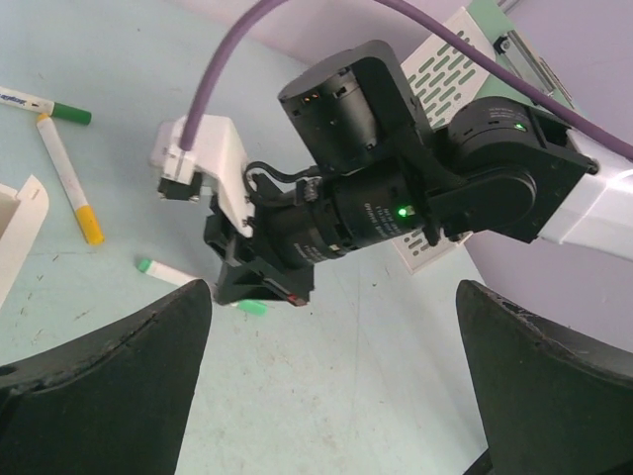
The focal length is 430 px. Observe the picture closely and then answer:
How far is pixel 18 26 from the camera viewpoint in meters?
0.402

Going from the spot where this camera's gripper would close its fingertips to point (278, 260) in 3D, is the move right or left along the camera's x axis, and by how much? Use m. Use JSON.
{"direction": "left", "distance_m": 0.032}

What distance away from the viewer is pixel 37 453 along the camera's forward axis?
0.067 m

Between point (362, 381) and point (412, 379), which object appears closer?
point (362, 381)

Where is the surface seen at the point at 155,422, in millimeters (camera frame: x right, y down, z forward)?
(-39, 45, 105)

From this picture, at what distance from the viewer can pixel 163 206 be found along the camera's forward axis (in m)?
0.408

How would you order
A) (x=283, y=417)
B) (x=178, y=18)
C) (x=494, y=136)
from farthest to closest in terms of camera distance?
1. (x=178, y=18)
2. (x=283, y=417)
3. (x=494, y=136)

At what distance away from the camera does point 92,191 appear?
0.366 m

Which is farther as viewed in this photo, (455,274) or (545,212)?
(455,274)

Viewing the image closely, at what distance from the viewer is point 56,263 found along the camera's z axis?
0.317 metres

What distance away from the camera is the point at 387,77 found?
0.733 feet

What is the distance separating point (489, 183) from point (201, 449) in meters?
0.273

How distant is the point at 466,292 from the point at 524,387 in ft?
0.151

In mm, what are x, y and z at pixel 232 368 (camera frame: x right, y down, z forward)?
(-71, 113, 368)

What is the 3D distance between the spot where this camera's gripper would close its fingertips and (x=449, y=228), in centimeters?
12.4

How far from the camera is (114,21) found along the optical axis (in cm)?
49.5

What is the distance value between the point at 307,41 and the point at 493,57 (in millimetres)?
356

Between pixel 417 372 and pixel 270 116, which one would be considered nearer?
pixel 417 372

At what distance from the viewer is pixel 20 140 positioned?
13.69 inches

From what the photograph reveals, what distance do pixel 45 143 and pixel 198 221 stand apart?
0.459 feet

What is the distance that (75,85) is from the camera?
41.3 centimetres

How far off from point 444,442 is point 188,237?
1.253 feet

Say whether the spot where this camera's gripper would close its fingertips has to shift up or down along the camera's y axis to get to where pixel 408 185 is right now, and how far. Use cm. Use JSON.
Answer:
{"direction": "up", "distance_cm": 4.9}

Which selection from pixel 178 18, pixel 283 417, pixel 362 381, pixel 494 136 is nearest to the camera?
pixel 494 136

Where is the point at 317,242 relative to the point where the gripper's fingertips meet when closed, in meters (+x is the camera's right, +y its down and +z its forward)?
(-0.004, -0.015, 0.140)

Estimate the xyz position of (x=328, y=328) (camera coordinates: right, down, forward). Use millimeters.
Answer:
(15, 100, 472)

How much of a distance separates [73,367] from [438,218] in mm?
205
